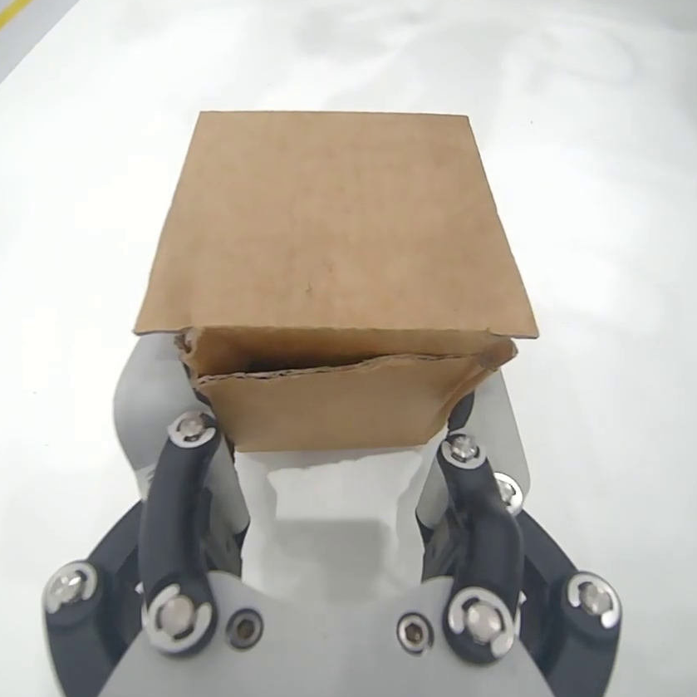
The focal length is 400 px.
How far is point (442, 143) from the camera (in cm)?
11.3
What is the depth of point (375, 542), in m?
0.148
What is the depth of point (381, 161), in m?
0.109
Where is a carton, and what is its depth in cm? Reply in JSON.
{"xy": [333, 240], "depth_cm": 9.3}
